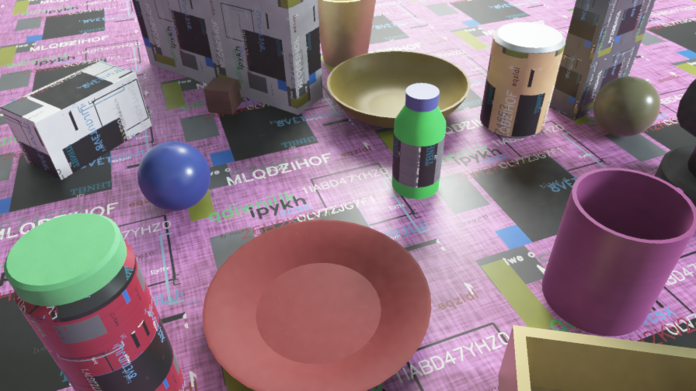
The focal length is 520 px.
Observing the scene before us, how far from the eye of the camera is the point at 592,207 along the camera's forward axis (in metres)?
0.412

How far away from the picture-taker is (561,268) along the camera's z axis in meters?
0.390

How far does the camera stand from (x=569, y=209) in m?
0.371

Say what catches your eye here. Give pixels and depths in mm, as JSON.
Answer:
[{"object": "plate", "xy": [317, 309], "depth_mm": 413}, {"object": "cube", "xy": [222, 95], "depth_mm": 637}, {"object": "ball", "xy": [627, 106], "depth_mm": 554}, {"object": "bottle", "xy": [418, 143], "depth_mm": 478}]

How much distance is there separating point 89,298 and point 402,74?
20.56 inches

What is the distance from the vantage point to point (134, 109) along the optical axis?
1.988ft

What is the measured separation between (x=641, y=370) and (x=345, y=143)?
369 millimetres

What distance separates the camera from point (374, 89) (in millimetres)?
683

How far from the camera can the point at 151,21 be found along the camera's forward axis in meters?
0.708

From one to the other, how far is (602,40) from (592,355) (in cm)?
37.8

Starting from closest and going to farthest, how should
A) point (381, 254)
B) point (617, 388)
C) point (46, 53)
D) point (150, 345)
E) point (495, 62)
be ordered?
1. point (150, 345)
2. point (617, 388)
3. point (381, 254)
4. point (495, 62)
5. point (46, 53)

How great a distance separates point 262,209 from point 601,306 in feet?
1.006

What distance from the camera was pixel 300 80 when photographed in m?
0.625

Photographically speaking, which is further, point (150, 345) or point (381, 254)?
point (381, 254)

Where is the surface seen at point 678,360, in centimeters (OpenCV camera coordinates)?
(20.0, 10.0, 31.7)

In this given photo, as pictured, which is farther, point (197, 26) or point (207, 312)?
point (197, 26)

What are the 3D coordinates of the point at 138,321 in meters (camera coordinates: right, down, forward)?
(-0.117, 0.070, 0.291)

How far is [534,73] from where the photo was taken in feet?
1.779
